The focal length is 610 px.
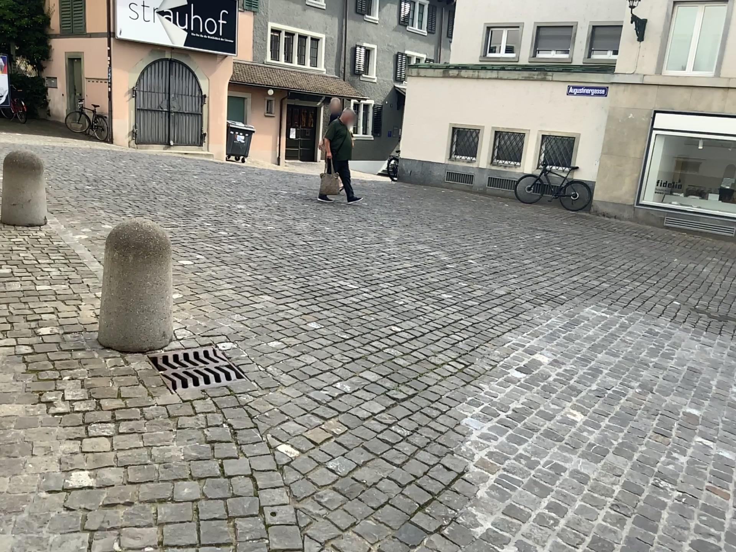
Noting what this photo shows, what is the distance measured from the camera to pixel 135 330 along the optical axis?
11.0 ft

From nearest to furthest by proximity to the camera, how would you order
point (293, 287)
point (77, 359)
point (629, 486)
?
point (629, 486), point (77, 359), point (293, 287)

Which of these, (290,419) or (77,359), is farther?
(77,359)

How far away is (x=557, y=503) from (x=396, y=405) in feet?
3.03

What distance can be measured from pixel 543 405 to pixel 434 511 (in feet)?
4.57

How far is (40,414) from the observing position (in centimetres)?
256

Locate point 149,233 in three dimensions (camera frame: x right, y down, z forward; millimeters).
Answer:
(-1141, -233, 3297)

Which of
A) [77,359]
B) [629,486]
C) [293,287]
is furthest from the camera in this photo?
[293,287]

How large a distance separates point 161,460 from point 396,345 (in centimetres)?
199

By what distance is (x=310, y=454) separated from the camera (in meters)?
2.54

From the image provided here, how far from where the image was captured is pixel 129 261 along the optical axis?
3250mm

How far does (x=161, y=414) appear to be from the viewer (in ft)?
8.82

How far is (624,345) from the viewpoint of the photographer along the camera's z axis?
16.3ft

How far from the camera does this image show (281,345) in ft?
12.2

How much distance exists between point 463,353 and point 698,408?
152cm

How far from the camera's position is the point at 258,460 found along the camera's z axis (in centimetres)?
244

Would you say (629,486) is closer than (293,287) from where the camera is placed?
Yes

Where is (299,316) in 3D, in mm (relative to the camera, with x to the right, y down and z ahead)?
(-441, 280, 4301)

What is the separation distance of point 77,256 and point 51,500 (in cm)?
327

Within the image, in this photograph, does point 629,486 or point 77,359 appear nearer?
point 629,486

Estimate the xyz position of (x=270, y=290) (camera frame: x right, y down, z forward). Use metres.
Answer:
(-0.71, 0.11, 4.78)

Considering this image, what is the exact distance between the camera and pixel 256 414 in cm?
281

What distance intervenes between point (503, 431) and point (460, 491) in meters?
0.67
